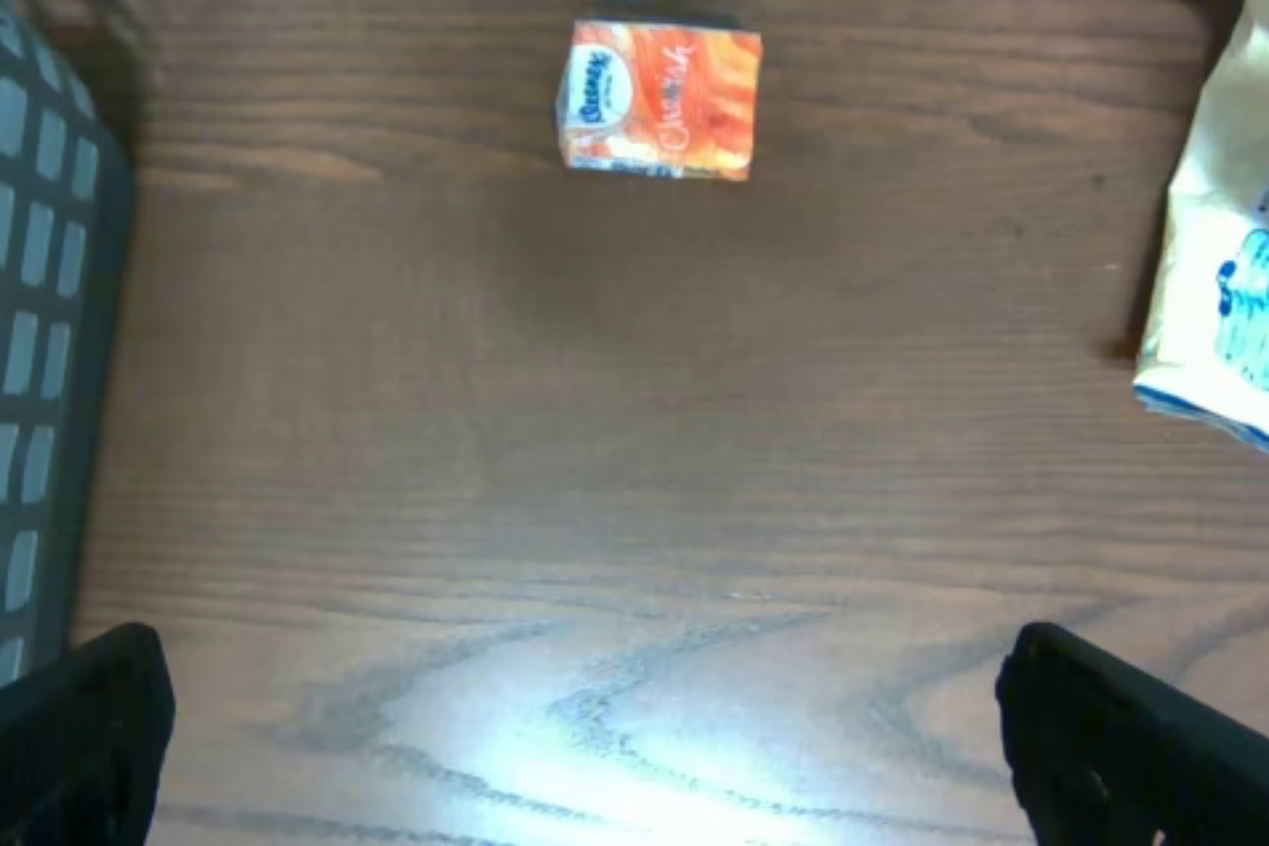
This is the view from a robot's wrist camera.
<question>Any idea how wide the orange pack is? Give it in millimeters. Number only.</question>
<answer>73</answer>
